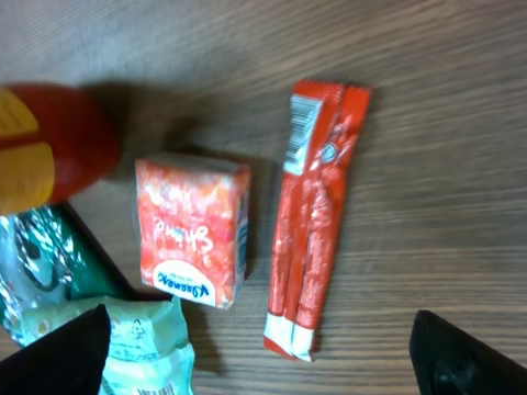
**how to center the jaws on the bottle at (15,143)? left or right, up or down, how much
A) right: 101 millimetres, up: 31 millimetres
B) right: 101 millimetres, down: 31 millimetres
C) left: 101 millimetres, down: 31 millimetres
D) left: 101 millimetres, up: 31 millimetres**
D) left: 101 millimetres, up: 31 millimetres

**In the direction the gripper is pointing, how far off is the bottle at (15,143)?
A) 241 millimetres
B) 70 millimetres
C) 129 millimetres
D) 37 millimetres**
B) 70 millimetres

